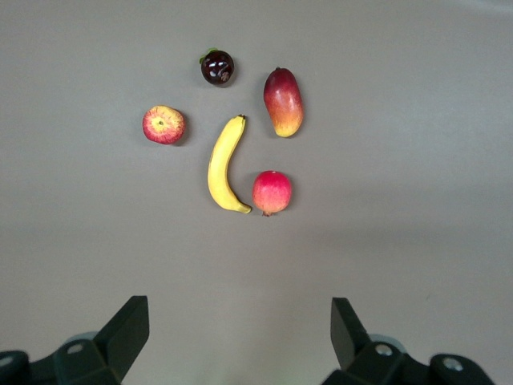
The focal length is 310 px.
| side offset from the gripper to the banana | Left: 5.9 cm |
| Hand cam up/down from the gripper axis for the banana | Up |
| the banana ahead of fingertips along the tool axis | 43.6 cm |
